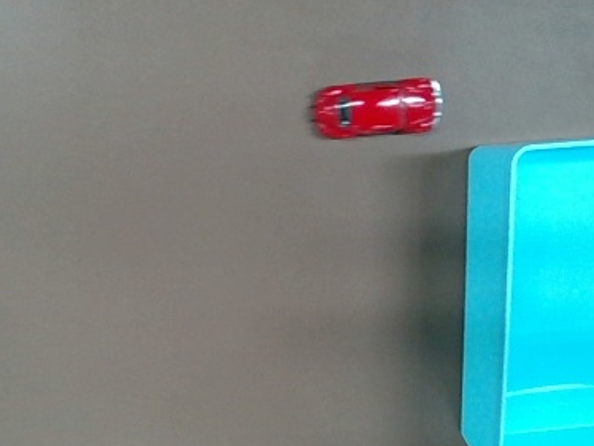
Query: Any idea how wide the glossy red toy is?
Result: 46 millimeters.
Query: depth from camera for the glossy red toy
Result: 536 millimeters.
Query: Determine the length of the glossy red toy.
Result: 114 millimeters.
